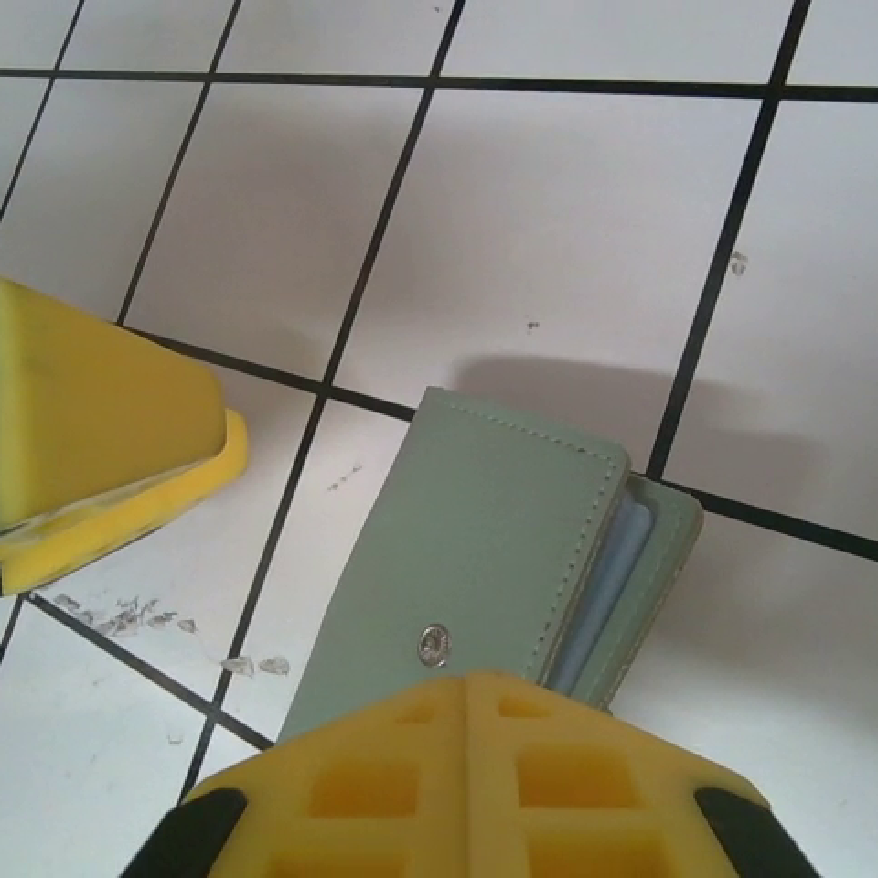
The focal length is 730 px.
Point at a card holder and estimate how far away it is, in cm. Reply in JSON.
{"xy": [471, 571], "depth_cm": 14.8}
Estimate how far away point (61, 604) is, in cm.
24.9
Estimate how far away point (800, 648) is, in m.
0.149
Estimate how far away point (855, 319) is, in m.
0.156
